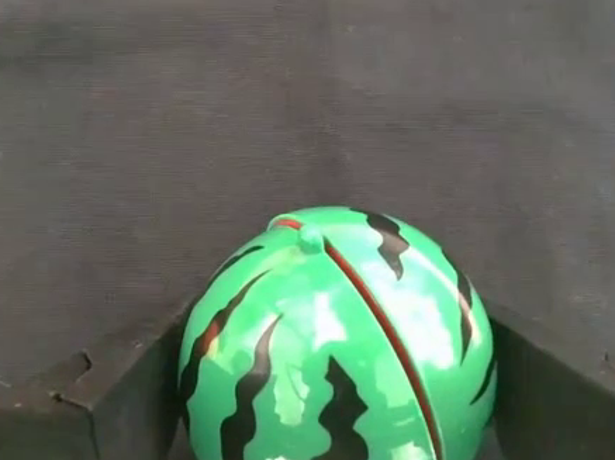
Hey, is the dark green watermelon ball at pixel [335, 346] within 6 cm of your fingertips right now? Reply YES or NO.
YES

